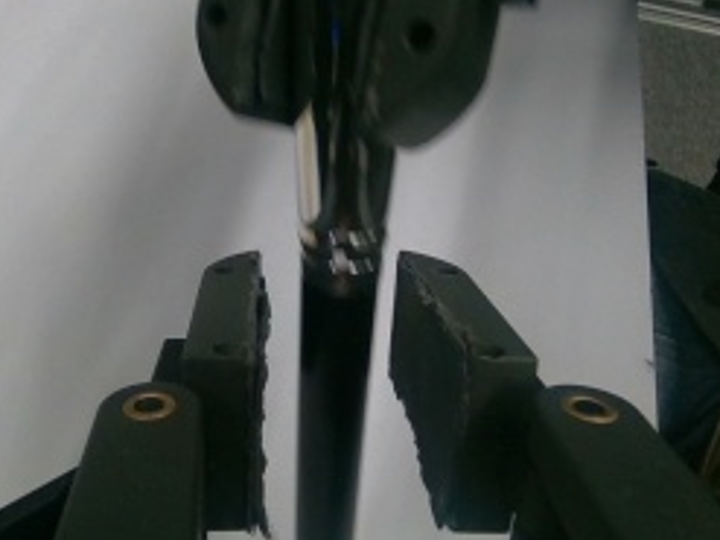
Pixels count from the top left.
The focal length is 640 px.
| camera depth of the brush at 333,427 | 10 cm. |
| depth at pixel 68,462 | 16 cm. |
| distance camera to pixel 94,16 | 24 cm. |
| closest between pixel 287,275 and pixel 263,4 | Pixel 263,4. |
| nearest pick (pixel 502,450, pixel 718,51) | Pixel 502,450. |
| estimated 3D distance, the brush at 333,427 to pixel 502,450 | 3 cm. |
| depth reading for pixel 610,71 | 27 cm. |
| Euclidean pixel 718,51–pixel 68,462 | 142 cm. |
